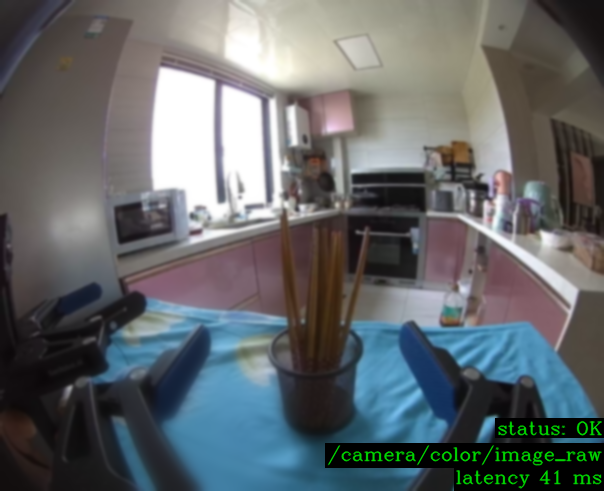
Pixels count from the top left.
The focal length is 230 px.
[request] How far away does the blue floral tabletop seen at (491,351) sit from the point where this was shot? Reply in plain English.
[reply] I'd say 260mm.
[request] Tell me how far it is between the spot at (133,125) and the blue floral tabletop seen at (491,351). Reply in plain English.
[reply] Roughly 1812mm in a straight line.
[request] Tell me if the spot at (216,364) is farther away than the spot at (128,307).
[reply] Yes.
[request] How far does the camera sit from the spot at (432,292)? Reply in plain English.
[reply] About 2076mm from the camera.
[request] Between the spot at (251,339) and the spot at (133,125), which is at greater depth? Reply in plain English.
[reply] The spot at (133,125), I'd say.
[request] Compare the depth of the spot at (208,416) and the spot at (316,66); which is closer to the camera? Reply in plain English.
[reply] Should be the spot at (208,416).
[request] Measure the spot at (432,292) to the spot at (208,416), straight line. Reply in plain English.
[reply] Close to 2345mm.
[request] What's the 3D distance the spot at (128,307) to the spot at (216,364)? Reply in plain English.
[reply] 232mm
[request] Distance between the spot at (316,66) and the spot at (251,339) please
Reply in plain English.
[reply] 2467mm
